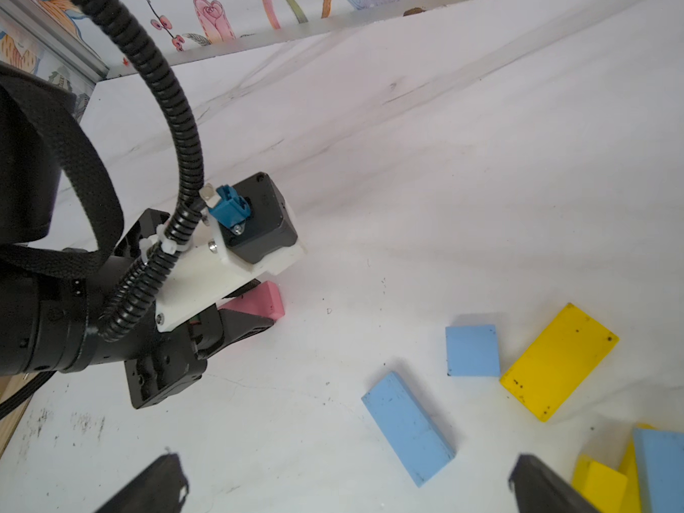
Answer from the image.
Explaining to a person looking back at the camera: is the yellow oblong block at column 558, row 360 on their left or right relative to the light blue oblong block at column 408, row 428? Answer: left
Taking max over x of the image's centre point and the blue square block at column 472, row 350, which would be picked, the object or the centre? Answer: the object
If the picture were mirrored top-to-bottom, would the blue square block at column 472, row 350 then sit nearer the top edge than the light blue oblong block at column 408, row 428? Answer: no
